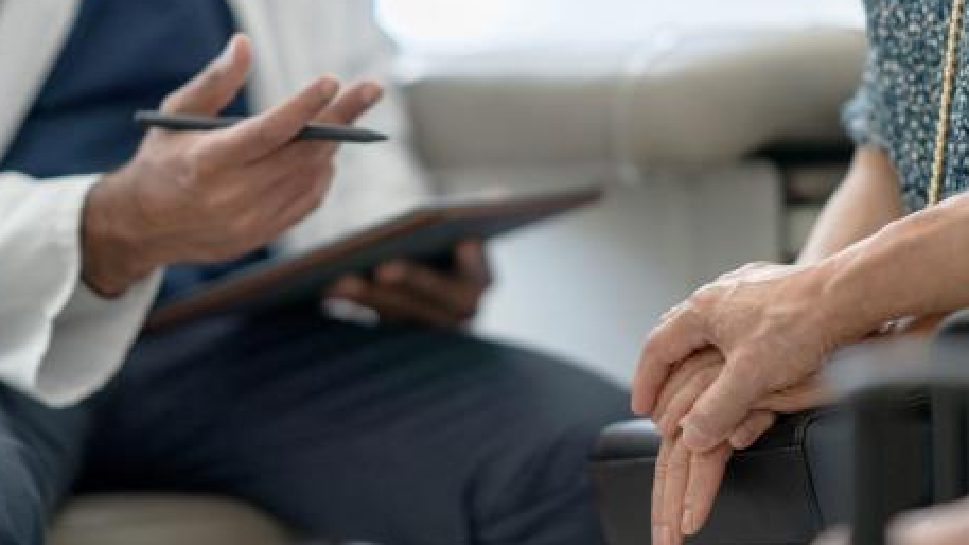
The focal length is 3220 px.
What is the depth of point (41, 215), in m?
1.82
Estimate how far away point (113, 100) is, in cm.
203.3
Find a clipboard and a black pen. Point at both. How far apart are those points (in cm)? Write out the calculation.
Clipboard: pixel (365, 255), depth: about 190.2 cm
Black pen: pixel (227, 121), depth: about 177.1 cm
Difference in the image plane: about 10.4 cm
Depth difference = 190.2 - 177.1 = 13.1 cm
Total distance = sqrt(difference in the image plane^2 + depth difference^2) = sqrt(10.4^2 + 13.1^2) = 16.7 cm
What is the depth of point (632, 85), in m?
2.14
